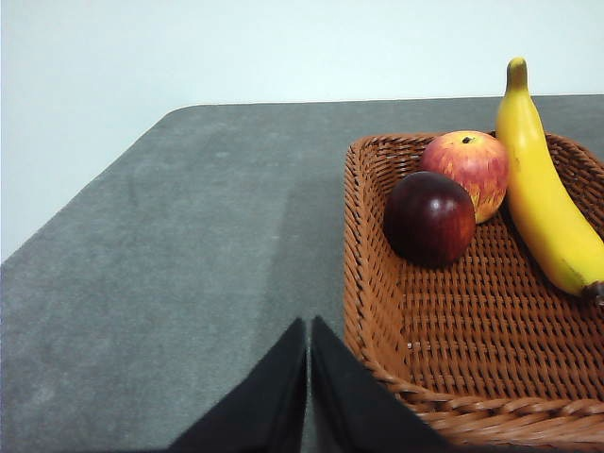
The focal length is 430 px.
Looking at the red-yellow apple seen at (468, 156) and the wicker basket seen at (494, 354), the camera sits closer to the wicker basket.
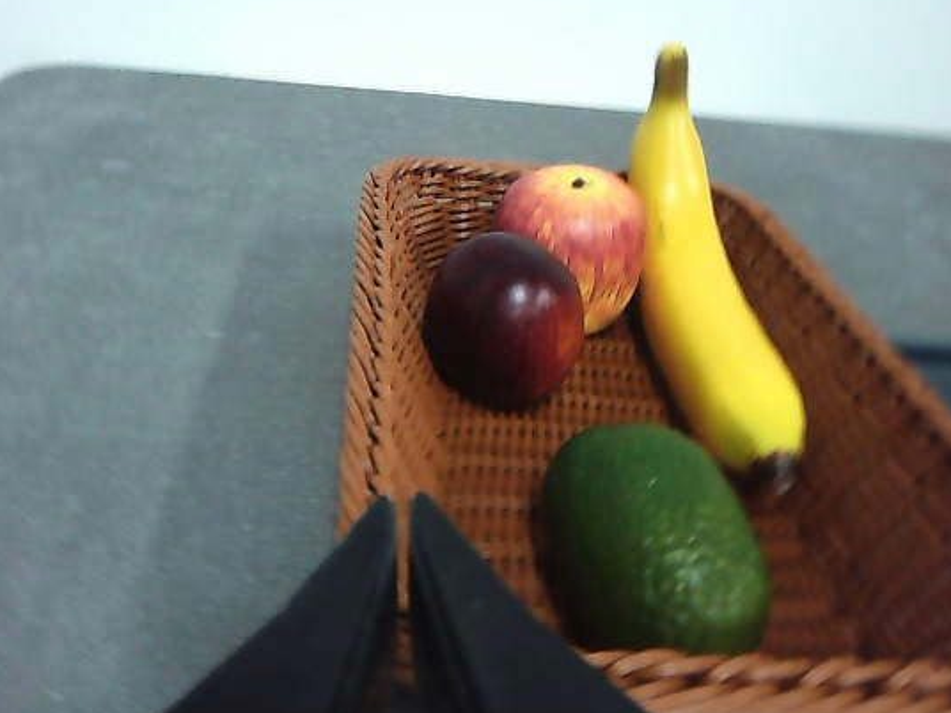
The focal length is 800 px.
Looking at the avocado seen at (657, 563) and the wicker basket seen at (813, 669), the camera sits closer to the wicker basket.
